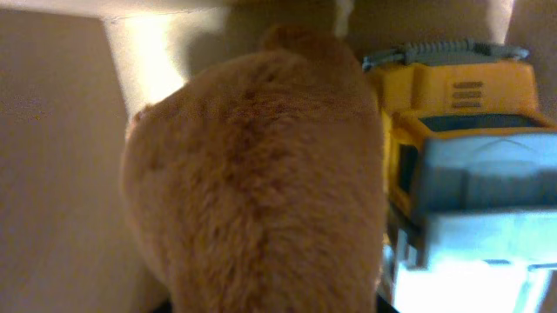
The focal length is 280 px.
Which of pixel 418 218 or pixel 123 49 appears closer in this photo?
pixel 418 218

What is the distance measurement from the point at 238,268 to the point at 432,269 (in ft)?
0.188

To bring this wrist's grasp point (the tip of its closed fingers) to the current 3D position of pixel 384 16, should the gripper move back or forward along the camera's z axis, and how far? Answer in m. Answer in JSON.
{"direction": "forward", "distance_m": 0.029}

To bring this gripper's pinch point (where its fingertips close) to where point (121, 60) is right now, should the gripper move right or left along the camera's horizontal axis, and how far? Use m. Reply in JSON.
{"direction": "left", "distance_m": 0.077}

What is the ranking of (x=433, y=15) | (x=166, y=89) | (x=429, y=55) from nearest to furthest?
(x=429, y=55) < (x=433, y=15) < (x=166, y=89)

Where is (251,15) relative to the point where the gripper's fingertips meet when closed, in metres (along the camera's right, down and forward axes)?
(-0.011, -0.098, 0.032)

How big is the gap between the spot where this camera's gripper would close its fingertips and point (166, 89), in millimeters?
100

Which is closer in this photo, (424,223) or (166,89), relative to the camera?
(424,223)

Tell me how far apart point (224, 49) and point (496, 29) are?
122mm

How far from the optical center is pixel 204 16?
0.419ft

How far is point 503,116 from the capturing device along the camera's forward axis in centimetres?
8.1

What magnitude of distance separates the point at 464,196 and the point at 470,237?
0.47 inches

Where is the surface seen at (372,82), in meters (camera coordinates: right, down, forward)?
(0.033, -0.025, 0.096)

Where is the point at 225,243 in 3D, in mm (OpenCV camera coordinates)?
(-11, 20, 63)

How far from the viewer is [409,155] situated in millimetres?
81

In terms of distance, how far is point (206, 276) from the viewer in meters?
0.064

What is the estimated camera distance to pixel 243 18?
0.127 meters

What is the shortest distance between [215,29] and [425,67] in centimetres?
9.1

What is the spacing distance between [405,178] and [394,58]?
44 millimetres

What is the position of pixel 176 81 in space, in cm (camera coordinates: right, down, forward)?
(-5.0, -3.7, 14.1)

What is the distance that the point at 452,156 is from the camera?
7.2cm

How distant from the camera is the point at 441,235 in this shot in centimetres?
7.6

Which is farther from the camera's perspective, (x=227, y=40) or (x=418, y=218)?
(x=227, y=40)

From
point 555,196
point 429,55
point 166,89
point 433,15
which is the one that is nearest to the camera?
point 555,196

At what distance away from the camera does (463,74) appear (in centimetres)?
8.4

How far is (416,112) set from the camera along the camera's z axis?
3.38 inches
